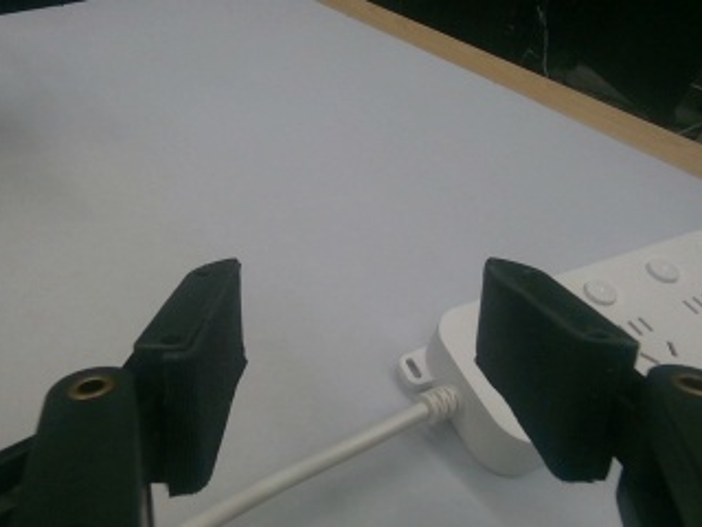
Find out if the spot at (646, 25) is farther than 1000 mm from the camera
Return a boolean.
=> True
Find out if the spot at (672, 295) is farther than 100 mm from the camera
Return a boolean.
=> True
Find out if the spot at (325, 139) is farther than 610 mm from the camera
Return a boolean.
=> False
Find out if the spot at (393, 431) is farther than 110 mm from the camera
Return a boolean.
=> True
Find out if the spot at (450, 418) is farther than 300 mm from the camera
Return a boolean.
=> False
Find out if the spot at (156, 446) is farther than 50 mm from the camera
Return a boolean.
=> True
